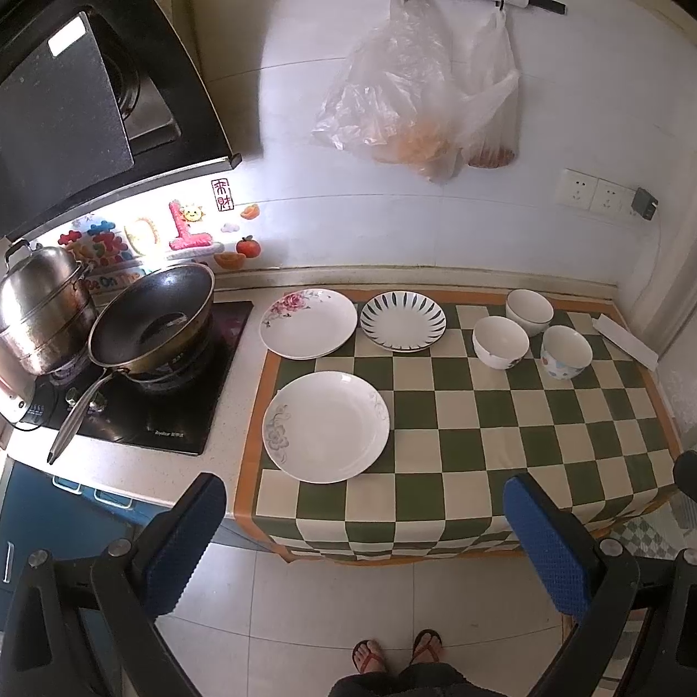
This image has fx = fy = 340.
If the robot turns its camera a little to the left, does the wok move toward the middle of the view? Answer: yes
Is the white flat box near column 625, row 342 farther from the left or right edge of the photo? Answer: left
